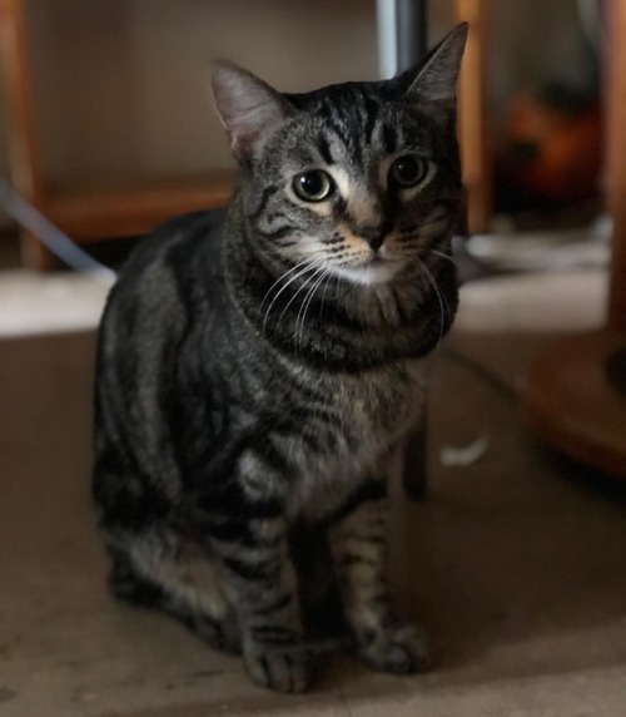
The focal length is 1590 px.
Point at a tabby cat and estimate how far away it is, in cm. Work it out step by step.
Location: (284, 371)
Edges: (219, 647), (349, 85)
Span in the image = √((349 − 219)² + (647 − 85)²) = 577 px
Physical span ≈ 34.0 cm
Depth = focal length × physical span / span in the image = 1590 × 34.0 / 577 = 93.7 cm
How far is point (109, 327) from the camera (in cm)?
103.2
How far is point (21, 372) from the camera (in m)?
1.368
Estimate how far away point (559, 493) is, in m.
1.150
